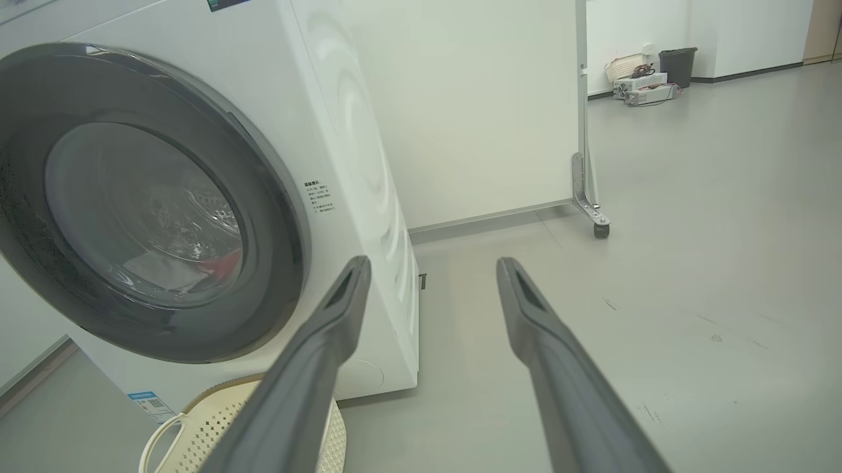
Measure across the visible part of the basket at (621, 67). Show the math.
Actual span: about 31.6 cm
Edge pixels: (606, 75), (643, 57)
Apparent span = sqrt((643 - 606)^2 + (75 - 57)^2) = 41 px
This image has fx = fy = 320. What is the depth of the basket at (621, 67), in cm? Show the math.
Distance = focal length * actual span / apparent span = 320 * 31.6 / 41 = 246.6 cm
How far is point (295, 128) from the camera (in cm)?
39.2
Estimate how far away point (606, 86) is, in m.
2.630
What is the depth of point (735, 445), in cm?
40.0
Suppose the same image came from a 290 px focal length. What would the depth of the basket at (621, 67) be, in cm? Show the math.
Distance = focal length * actual span / apparent span = 290 * 31.6 / 41 = 223.5 cm
